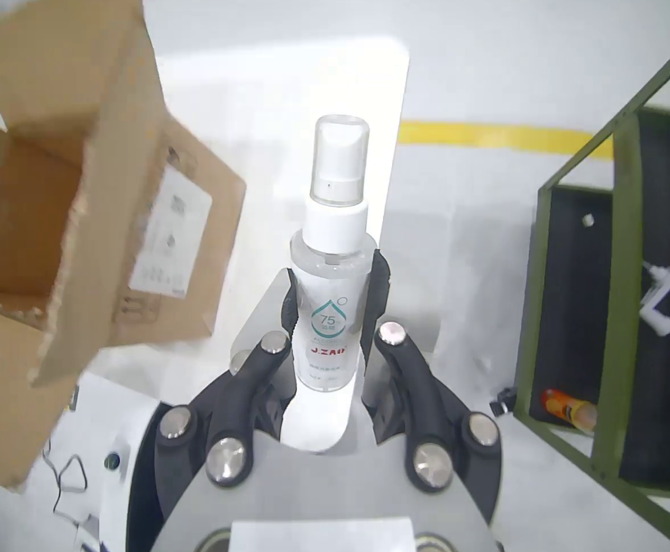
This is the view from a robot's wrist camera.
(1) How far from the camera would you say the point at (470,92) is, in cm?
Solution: It's 99 centimetres away.
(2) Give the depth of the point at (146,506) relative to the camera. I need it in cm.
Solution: 67 centimetres.
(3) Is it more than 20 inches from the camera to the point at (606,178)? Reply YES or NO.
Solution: YES
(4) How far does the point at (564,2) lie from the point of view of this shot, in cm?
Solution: It's about 98 centimetres away.
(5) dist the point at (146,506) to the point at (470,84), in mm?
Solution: Just about 1713 millimetres.
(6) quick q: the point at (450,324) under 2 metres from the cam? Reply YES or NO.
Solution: YES
